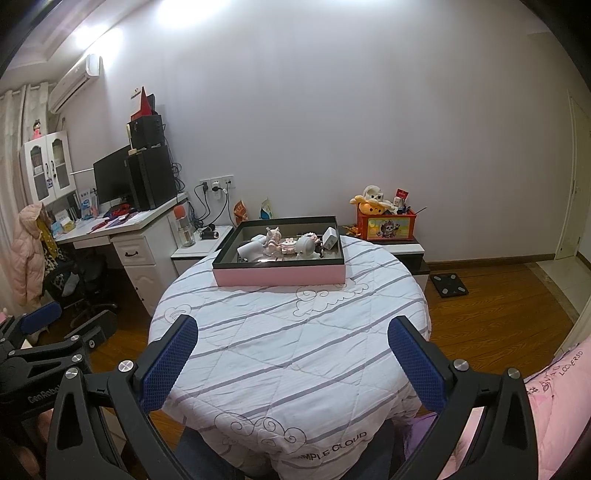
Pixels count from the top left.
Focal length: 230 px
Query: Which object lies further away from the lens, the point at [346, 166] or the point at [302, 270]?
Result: The point at [346, 166] is farther.
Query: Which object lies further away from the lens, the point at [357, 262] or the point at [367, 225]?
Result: The point at [367, 225] is farther.
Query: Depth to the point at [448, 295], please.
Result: Around 1.28 m.
